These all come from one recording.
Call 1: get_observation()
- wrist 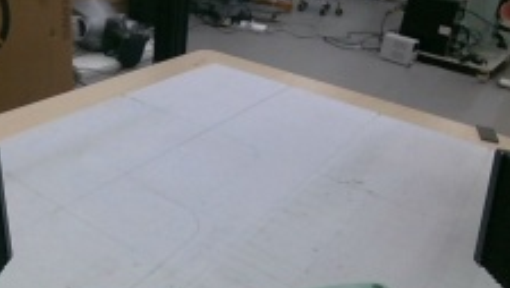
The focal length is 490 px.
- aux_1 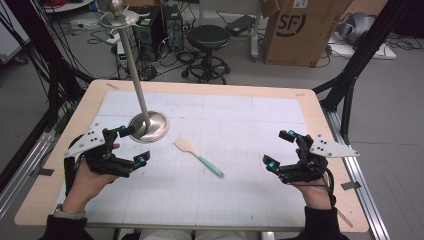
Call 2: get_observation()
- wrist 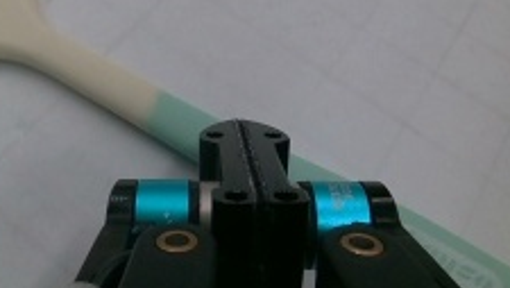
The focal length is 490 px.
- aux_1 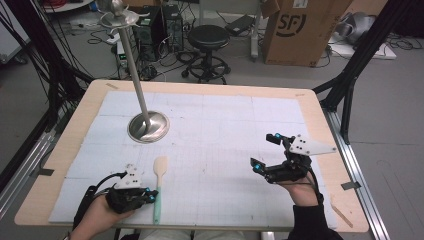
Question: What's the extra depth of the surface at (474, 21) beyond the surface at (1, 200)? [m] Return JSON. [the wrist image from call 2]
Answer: {"result_m": 0.05}

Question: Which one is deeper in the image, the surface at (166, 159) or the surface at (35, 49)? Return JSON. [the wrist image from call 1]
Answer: {"result": "surface at (35, 49)"}

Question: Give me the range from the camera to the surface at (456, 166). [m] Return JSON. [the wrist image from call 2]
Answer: {"result_m": 0.13}

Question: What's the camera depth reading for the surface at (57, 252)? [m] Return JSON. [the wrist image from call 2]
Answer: {"result_m": 0.10}

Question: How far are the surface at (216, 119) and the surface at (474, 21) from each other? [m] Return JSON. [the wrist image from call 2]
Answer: {"result_m": 0.09}

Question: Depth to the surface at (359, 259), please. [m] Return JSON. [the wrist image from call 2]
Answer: {"result_m": 0.07}

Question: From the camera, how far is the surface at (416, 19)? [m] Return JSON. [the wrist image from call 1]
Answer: {"result_m": 3.42}

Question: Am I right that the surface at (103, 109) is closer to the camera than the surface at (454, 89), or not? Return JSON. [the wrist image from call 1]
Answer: {"result": true}

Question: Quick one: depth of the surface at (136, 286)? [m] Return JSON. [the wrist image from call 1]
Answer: {"result_m": 0.31}

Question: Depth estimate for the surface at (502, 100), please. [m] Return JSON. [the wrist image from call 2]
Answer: {"result_m": 0.14}

